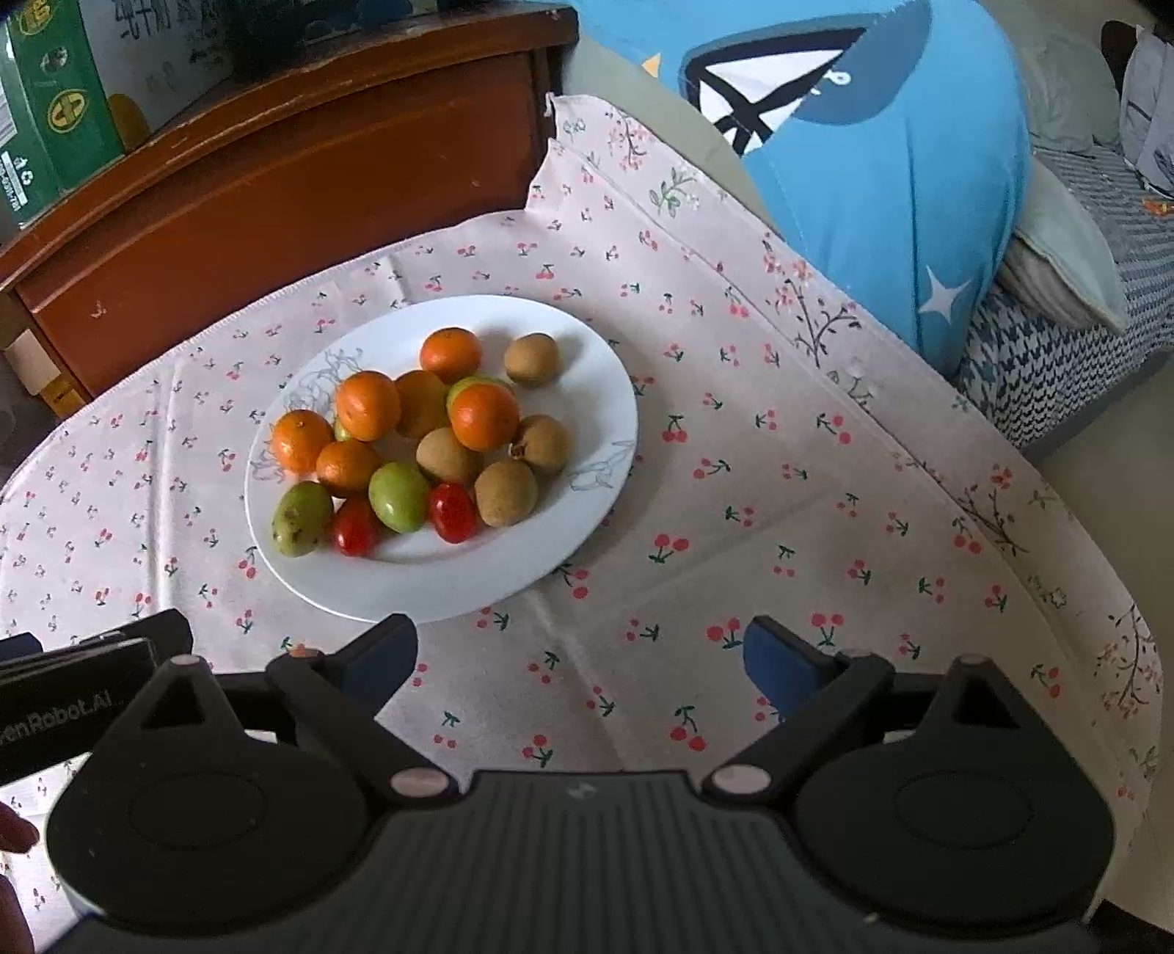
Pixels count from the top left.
> Is the tangerine @ (483, 415) small enough across to fit a 1cm opening? (Y/N)
N
> How broad is the kiwi @ (507, 488)? Roughly is fine.
3cm
> what depth is the white plate @ (425, 577) at
Roughly is fine.
22cm
